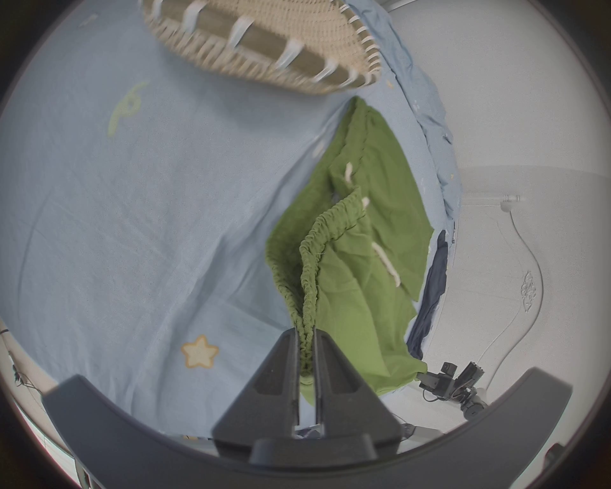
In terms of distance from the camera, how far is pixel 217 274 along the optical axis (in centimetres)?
12.5

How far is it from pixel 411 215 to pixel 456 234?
103.2 centimetres

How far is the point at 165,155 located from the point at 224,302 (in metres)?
0.127

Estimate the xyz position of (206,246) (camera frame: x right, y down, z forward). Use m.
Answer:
(-0.077, 0.001, 0.117)

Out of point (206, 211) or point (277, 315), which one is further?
point (277, 315)

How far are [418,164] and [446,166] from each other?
32.2 centimetres

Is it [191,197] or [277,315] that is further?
[277,315]

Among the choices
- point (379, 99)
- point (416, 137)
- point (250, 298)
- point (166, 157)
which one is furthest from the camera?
point (416, 137)

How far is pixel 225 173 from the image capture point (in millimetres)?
118

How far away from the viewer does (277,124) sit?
5.40 inches

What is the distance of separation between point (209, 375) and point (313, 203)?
0.201m

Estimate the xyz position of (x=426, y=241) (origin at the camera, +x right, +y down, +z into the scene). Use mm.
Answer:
(362, -10, 427)

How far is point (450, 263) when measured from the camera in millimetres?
849

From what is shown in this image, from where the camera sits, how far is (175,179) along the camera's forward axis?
9.7cm

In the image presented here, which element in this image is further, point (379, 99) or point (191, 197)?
point (379, 99)

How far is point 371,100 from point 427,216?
1.205 feet

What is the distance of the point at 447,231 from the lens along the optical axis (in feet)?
2.468

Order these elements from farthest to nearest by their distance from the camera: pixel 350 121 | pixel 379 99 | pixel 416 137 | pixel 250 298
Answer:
pixel 416 137
pixel 379 99
pixel 350 121
pixel 250 298

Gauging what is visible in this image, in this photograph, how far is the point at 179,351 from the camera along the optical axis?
0.347 ft

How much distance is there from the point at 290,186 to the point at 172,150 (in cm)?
10.7

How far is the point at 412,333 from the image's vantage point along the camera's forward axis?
1.610 feet

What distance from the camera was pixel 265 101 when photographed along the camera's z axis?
0.413 feet

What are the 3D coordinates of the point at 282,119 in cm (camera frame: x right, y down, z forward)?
(-2.3, -12.5, 13.9)
